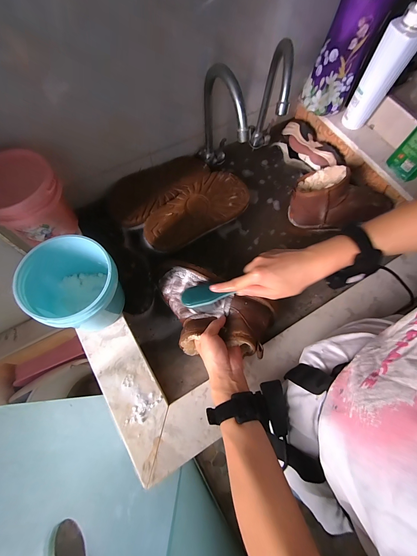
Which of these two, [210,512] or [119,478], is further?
[210,512]

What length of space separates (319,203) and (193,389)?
0.467 m

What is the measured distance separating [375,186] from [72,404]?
0.825 m

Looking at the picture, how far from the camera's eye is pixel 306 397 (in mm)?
317

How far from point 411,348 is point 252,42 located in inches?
24.89

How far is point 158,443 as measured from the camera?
35.3cm

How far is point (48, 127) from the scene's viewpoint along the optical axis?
1.492 feet

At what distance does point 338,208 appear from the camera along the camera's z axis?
1.920 ft

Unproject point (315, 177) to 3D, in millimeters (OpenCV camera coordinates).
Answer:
(255, -239, 611)

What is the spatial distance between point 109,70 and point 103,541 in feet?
2.218

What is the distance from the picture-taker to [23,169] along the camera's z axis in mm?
388

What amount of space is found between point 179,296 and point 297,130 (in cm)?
60.9

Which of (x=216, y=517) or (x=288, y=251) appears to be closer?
(x=288, y=251)

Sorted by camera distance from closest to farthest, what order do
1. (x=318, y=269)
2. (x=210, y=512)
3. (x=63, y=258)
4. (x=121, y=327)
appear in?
(x=318, y=269)
(x=63, y=258)
(x=121, y=327)
(x=210, y=512)

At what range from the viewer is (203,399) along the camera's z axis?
0.376 m

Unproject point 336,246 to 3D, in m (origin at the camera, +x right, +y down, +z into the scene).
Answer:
(0.171, -0.041, 0.338)

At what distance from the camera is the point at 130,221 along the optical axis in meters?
0.557

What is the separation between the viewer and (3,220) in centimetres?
37.1

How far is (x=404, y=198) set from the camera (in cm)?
60.1

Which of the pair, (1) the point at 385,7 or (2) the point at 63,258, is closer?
(2) the point at 63,258

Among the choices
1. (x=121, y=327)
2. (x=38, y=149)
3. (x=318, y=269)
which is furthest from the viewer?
(x=38, y=149)

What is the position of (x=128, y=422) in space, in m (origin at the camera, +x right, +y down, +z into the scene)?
(-0.120, 0.216, 0.358)

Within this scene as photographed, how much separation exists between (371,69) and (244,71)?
27.1 centimetres
